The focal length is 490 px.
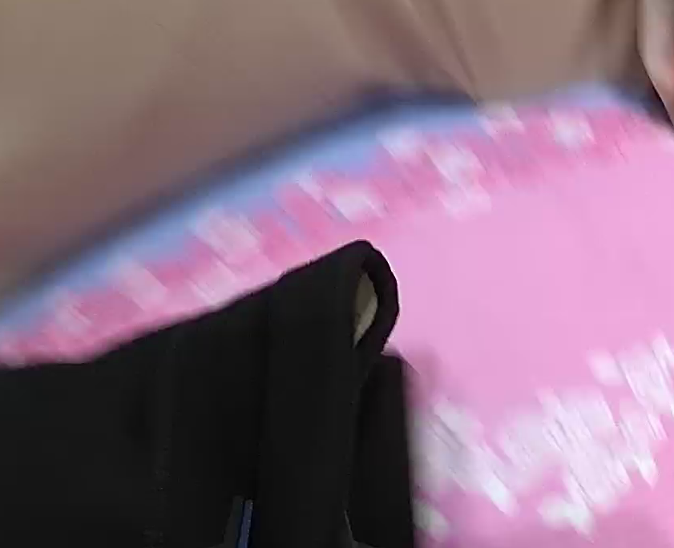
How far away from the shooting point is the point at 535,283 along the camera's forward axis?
0.930ft

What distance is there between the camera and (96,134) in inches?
16.91

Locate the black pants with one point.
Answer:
[143, 491]

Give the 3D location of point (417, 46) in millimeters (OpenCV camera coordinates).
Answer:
(82, -226, 449)

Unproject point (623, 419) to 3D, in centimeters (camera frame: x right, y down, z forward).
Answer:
(12.8, 5.6, 18.5)

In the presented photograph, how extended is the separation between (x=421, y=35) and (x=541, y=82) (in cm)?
12.9

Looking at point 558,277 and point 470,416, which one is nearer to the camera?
point 470,416

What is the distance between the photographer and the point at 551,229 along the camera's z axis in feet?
1.062

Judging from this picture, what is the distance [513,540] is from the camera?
159mm

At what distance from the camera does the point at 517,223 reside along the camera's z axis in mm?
342

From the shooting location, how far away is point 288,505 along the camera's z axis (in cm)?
10.0

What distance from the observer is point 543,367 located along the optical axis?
226 millimetres

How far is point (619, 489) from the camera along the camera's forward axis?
16.0 cm

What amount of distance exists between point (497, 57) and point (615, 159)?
6.01 inches

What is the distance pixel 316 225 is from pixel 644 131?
328 millimetres

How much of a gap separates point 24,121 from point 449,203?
39.4cm

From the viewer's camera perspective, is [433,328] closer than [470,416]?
No

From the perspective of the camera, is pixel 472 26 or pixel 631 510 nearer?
pixel 631 510
